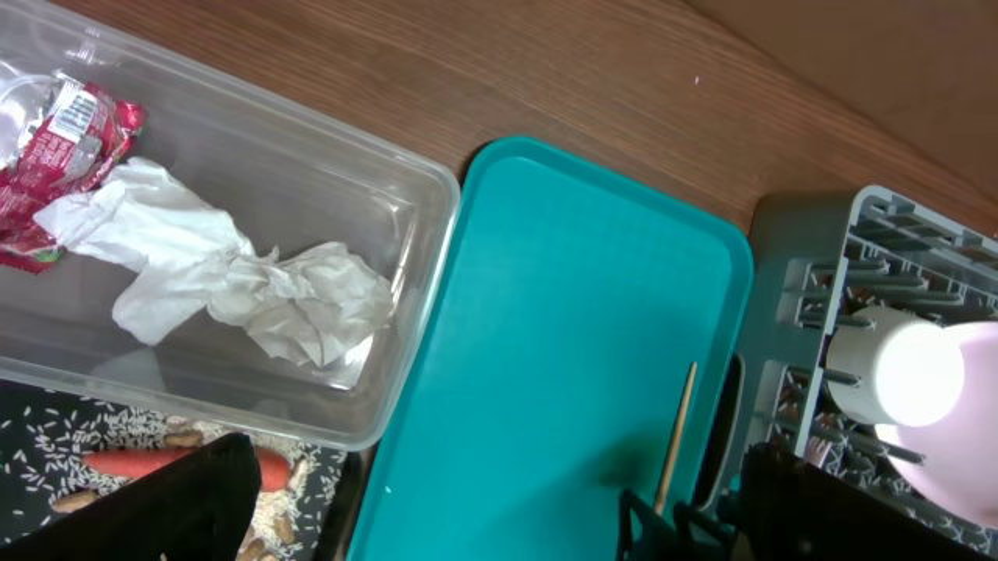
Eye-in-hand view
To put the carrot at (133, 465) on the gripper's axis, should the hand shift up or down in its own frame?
Down
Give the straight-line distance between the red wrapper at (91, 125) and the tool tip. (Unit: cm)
Roughly 34 centimetres
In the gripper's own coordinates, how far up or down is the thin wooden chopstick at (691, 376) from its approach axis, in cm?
23 centimetres down
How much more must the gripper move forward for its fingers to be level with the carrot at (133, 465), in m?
Roughly 0.18 metres
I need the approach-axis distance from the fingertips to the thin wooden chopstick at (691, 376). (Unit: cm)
Roughly 33 centimetres
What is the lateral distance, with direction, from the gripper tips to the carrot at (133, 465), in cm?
26 centimetres to the left
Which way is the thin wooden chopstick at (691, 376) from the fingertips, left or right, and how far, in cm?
19 centimetres to the right
